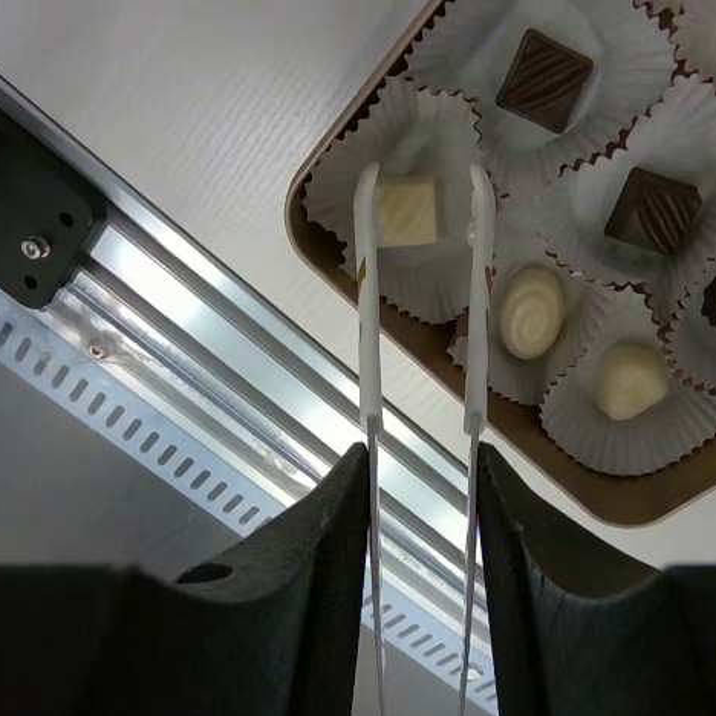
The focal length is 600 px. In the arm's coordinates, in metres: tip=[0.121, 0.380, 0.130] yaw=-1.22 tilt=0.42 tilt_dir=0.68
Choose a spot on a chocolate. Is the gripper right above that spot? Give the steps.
Chocolate: pixel (546, 80)
Spot straight below the gripper: (460, 309)
Offset right in the image ≈ 0.028 m
Offset up in the image ≈ 0.082 m
Image right, in the arm's axes = (cos(yaw), sin(yaw)) = (cos(-1.22), sin(-1.22)) = (0.344, -0.939)
Image up, in the arm's axes = (-sin(yaw), cos(yaw)) = (0.939, 0.344)
Move = offset right × image right + offset up × image up = 0.028 × (0.344, -0.939) + 0.082 × (0.939, 0.344) = (0.087, 0.002) m
Target = tip + move = (0.121, 0.380) + (0.087, 0.002) = (0.208, 0.382) m
Length of the move = √(0.087² + 0.002²) = 0.087 m
Lined up (within 0.02 m)? 0.087 ≥ 0.02, so no
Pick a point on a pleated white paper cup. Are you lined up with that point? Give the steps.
Pleated white paper cup: pixel (418, 130)
Spot straight below the gripper: (460, 309)
Offset right in the image ≈ -0.016 m
Offset up in the image ≈ 0.066 m
Image right, in the arm's axes = (cos(yaw), sin(yaw)) = (cos(-1.22), sin(-1.22)) = (0.344, -0.939)
Image up, in the arm's axes = (-sin(yaw), cos(yaw)) = (0.939, 0.344)
Move = offset right × image right + offset up × image up = -0.016 × (0.344, -0.939) + 0.066 × (0.939, 0.344) = (0.056, 0.038) m
Target = tip + move = (0.121, 0.380) + (0.056, 0.038) = (0.177, 0.418) m
Length of the move = √(0.056² + 0.038²) = 0.068 m
Lined up (within 0.02 m)? 0.068 ≥ 0.02, so no
